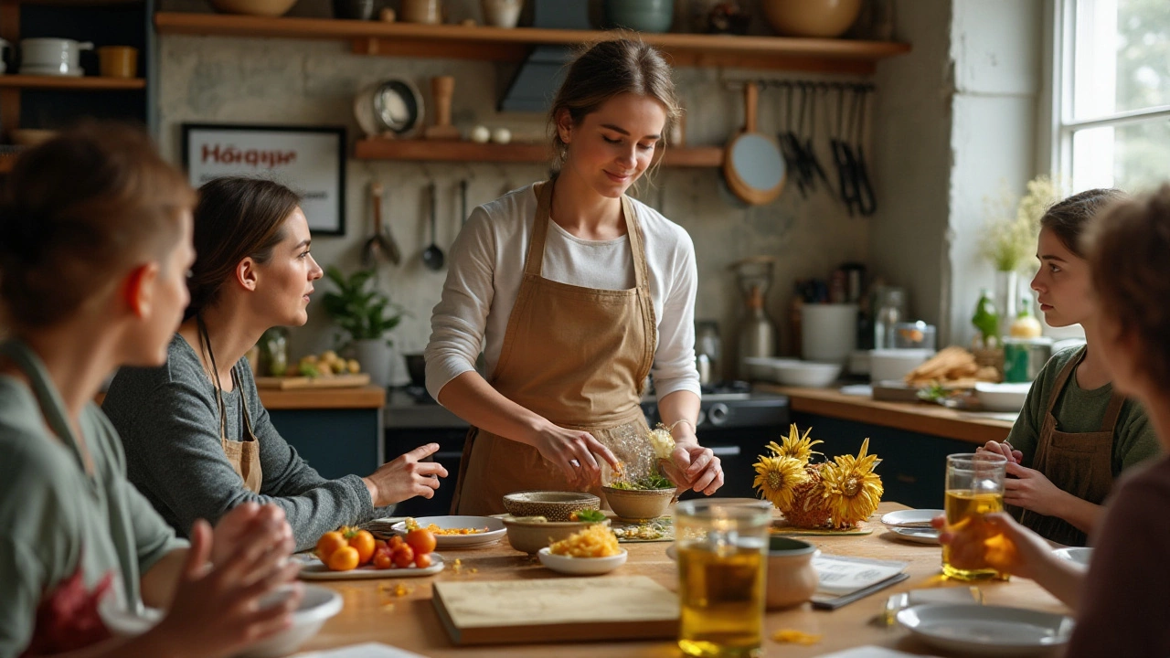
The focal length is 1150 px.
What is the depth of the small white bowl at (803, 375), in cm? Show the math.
Opposite edges: (772, 366), (840, 373)
True size ≈ 26.5 cm
Size in the image = √((840 − 772)² + (373 − 366)²) = 68 px
Distance from the camera = focal length × true size / size in the image = 1150 × 26.5 / 68 = 448.2 cm
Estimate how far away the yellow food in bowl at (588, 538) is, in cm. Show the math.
Opposite edges: (548, 548), (616, 538)
True size ≈ 10.0 cm
Size in the image = √((616 − 548)² + (548 − 538)²) = 69 px
Distance from the camera = focal length × true size / size in the image = 1150 × 10.0 / 69 = 166.7 cm
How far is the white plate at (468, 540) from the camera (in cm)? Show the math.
Opposite edges: (394, 532), (505, 532)
True size ≈ 18.7 cm
Size in the image = 505 − 394 = 111 px
Distance from the camera = focal length × true size / size in the image = 1150 × 18.7 / 111 = 193.7 cm
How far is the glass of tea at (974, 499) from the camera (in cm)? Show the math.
Opposite edges: (975, 453), (974, 580)
True size ≈ 17.7 cm
Size in the image = √((975 − 974)² + (580 − 453)²) = 127 px
Distance from the camera = focal length × true size / size in the image = 1150 × 17.7 / 127 = 160.3 cm
